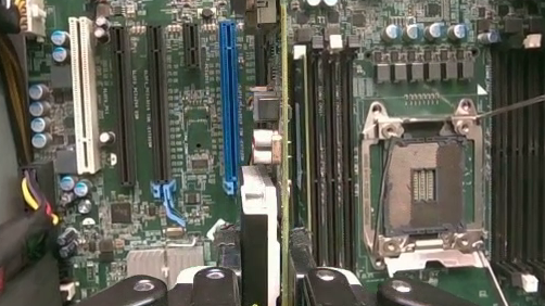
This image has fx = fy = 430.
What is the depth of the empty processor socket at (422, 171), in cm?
25.4
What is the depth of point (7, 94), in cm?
23.1
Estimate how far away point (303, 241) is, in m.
0.142
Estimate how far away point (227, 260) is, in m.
0.125
